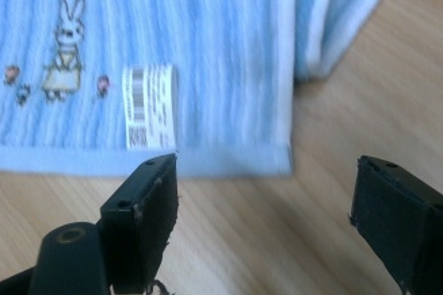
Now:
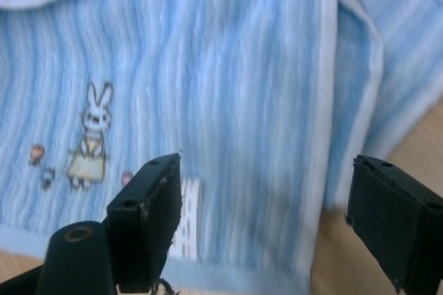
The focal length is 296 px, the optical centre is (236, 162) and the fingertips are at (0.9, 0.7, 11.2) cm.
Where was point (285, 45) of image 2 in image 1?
out of view
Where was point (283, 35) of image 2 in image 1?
out of view
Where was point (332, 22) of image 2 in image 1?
out of view
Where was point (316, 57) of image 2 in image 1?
out of view
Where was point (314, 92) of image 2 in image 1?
out of view
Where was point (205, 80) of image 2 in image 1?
out of view
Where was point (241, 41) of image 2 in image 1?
out of view
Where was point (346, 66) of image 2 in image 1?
out of view
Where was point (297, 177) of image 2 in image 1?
[266, 41]
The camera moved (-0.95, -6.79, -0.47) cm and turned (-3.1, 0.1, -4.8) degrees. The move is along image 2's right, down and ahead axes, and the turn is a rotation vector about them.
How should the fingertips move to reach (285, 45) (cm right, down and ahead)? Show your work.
Same point in image 1: out of view, so can't triangulate
Depth by eye ≈ 15.2 cm
Right of the camera = (x − centre x) × depth ÷ focal length = (285 − 236) × 15.2 ÷ 296 = 2.5 cm
Down from the camera = (y − centre y) × depth ÷ focal length = (45 − 162) × 15.2 ÷ 296 = -6.0 cm
Offset = (right, down, depth) − fingertips = (2.5, -6.0, 15.2) − (0.9, 0.7, 11.2) = (1.6, -6.7, 4.0) cm
Would closing now pinch that exact spot? no
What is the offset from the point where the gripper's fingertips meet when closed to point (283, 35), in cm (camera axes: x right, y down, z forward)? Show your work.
Same point in image 1: out of view, so can't triangulate
Depth by eye ≈ 15.2 cm
Right of the camera = (x − centre x) × depth ÷ focal length = (283 − 236) × 15.2 ÷ 296 = 2.4 cm
Down from the camera = (y − centre y) × depth ÷ focal length = (35 − 162) × 15.2 ÷ 296 = -6.5 cm
Offset = (right, down, depth) − fingertips = (2.4, -6.5, 15.2) − (0.9, 0.7, 11.2) = (1.5, -7.2, 4.0) cm
Would closing now pinch that exact spot? no
